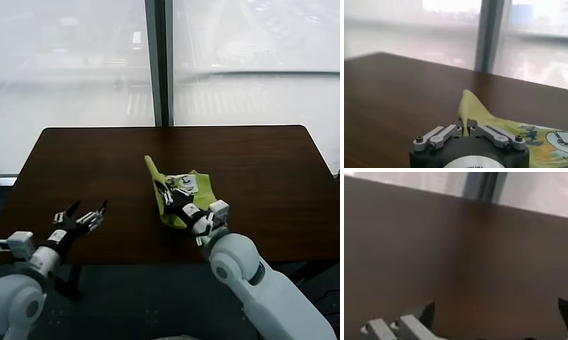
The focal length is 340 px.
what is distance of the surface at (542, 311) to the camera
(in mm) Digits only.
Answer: 438
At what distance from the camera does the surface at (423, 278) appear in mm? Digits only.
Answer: 439
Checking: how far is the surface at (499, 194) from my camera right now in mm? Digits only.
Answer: 852
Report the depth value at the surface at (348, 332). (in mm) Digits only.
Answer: 345
